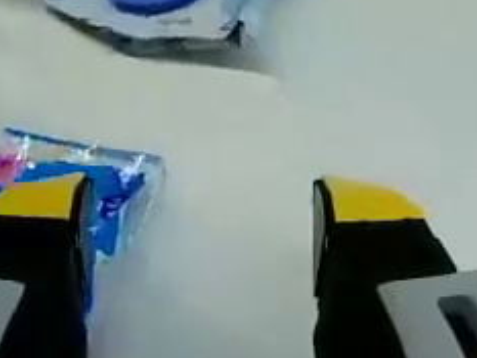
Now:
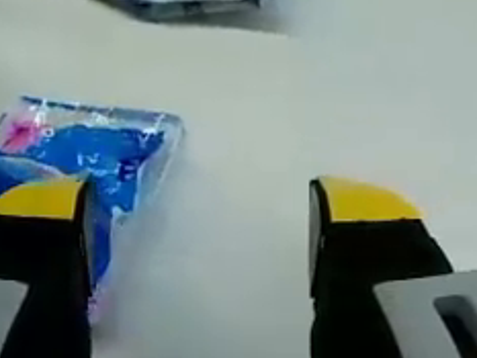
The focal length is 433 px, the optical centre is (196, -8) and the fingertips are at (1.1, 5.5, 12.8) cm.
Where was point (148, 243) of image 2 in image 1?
[131, 282]
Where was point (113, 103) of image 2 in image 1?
[95, 140]
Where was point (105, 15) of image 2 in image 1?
[87, 46]
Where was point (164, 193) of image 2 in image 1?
[146, 234]
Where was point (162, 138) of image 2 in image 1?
[143, 179]
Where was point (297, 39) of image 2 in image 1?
[279, 77]
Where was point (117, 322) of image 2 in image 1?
[104, 352]
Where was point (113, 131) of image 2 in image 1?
[95, 168]
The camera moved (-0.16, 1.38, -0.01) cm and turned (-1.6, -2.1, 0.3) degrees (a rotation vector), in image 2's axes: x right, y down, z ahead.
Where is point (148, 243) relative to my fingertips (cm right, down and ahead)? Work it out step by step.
Same point in image 1: (131, 282)
Lens distortion: too large to triangulate
Estimated depth ~ 16.0 cm
Right of the camera ~ -2.0 cm
Down from the camera ~ 10.7 cm
Offset = (right, down, depth) - fingertips = (-2.0, 10.7, 16.0) - (1.1, 5.5, 12.8) = (-3.1, 5.2, 3.2) cm
Is that point where the fingertips would close? no
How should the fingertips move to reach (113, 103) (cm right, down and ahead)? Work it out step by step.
Same point in image 1: (95, 140)
Lens distortion: too large to triangulate
Estimated depth ~ 23.1 cm
Right of the camera ~ -4.6 cm
Down from the camera ~ 6.1 cm
Offset = (right, down, depth) - fingertips = (-4.6, 6.1, 23.1) - (1.1, 5.5, 12.8) = (-5.7, 0.6, 10.3) cm
Is that point where the fingertips would close? no
